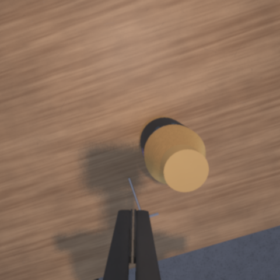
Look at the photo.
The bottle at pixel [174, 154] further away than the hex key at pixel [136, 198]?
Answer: no
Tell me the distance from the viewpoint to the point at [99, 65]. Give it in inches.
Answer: 8.5 inches
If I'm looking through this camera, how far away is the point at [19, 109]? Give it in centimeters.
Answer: 22.0 centimeters
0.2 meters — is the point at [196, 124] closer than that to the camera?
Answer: no
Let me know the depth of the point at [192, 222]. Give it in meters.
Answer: 0.266 meters
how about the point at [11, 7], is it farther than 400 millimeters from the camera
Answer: no
